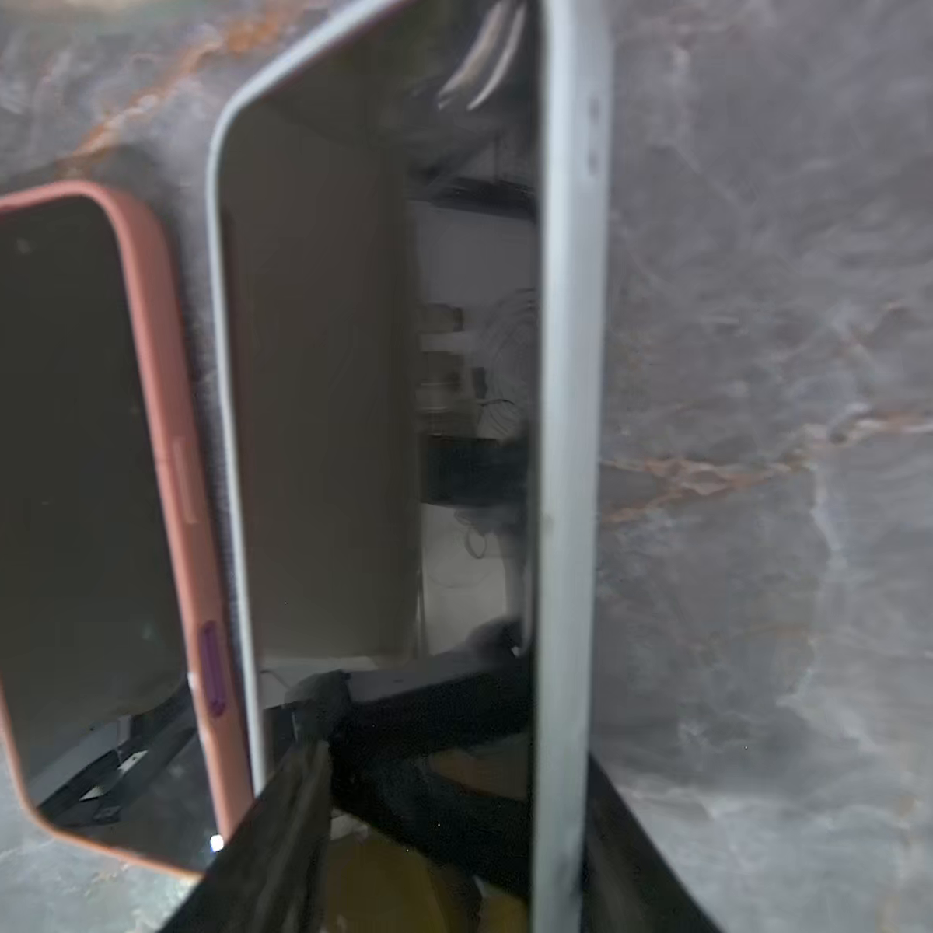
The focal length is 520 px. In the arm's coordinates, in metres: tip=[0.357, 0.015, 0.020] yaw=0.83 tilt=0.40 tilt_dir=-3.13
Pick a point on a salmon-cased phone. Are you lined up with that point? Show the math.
Salmon-cased phone: pixel (46, 484)
Where the gripper would land: (442, 764)
Error right in the picture ≈ -0.099 m
Error up in the picture ≈ 0.041 m
Picture right, in the arm's axes = (cos(yaw), sin(yaw)) = (cos(0.83), sin(0.83)) = (0.675, 0.738)
Picture up, in the arm's axes = (-sin(yaw), cos(yaw)) = (-0.738, 0.675)
Move = error right × picture right + error up × picture up = -0.099 × (0.675, 0.738) + 0.041 × (-0.738, 0.675) = (-0.097, -0.045) m
Goal = tip + move = (0.357, 0.015) + (-0.097, -0.045) = (0.260, -0.030) m
Length of the move = √((-0.097)² + (-0.045)²) = 0.107 m
Lined up (within 0.02 m)? 0.107 ≥ 0.02, so no
